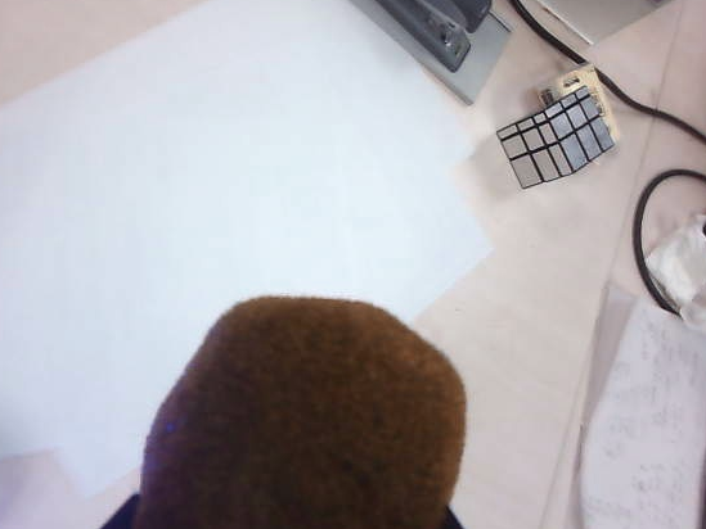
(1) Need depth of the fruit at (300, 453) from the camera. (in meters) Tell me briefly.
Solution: The camera sees the fruit at (300, 453) at a depth of 0.084 meters.
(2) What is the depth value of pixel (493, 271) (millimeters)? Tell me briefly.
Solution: The camera is separated from pixel (493, 271) by 509 millimeters.
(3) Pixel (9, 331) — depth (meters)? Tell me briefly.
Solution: The distance from the camera to pixel (9, 331) is 0.347 meters.
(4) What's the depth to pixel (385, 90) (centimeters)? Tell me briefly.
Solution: Pixel (385, 90) has a depth from the camera of 48.1 centimeters.
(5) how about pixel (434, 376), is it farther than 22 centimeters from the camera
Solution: Nope.
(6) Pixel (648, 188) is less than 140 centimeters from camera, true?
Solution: Yep.
